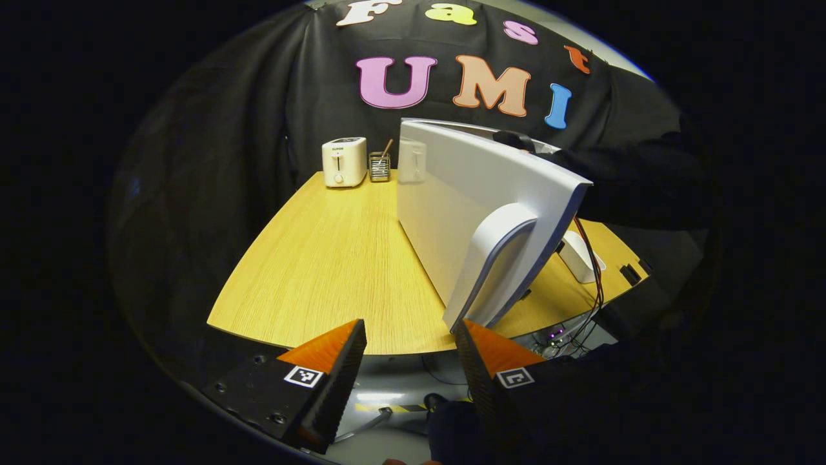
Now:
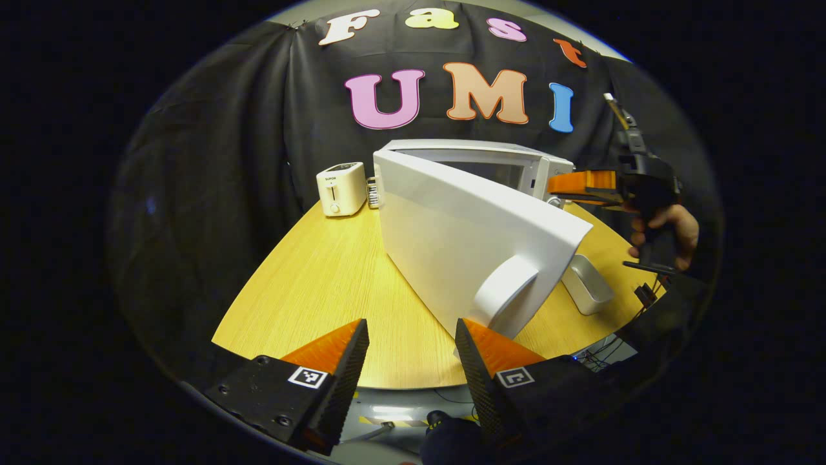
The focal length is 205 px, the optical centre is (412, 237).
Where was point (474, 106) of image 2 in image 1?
[479, 96]
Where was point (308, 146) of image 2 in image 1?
[310, 121]
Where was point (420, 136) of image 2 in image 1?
[425, 117]
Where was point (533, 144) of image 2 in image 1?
[529, 135]
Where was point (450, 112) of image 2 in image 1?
[456, 99]
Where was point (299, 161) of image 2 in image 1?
[299, 134]
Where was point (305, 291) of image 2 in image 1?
[317, 257]
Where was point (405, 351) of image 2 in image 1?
[434, 310]
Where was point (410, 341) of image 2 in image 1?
[437, 300]
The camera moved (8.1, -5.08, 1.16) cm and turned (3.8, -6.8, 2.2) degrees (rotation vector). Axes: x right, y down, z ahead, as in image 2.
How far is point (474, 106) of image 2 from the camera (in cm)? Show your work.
In image 1: (479, 96)
Lens distortion: too large to triangulate
Estimated depth ≈ 61.7 cm
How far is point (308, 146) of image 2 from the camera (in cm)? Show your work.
In image 1: (310, 121)
Lens distortion: too large to triangulate
Estimated depth ≈ 71.5 cm
